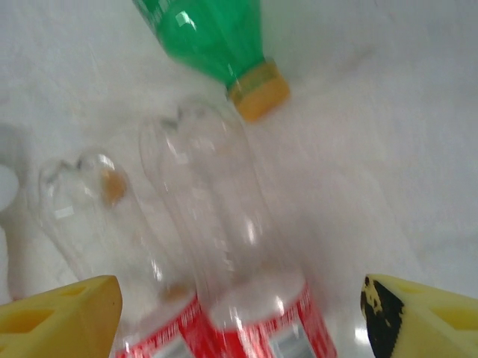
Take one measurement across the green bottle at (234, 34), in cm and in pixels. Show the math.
Real span ≈ 4.5 cm
Opposite edges: (188, 64), (260, 18)
Apparent span = √((260 - 188)² + (64 - 18)²) = 85 px
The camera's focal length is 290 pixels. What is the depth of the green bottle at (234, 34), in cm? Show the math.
Depth = focal length · real span / apparent span = 290 · 4.5 / 85 = 15.4 cm
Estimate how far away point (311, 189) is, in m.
0.190
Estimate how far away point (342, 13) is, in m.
0.174
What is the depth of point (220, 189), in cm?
20.5
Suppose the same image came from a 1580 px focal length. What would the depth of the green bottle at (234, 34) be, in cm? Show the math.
Depth = focal length · real span / apparent span = 1580 · 4.5 / 85 = 83.6 cm
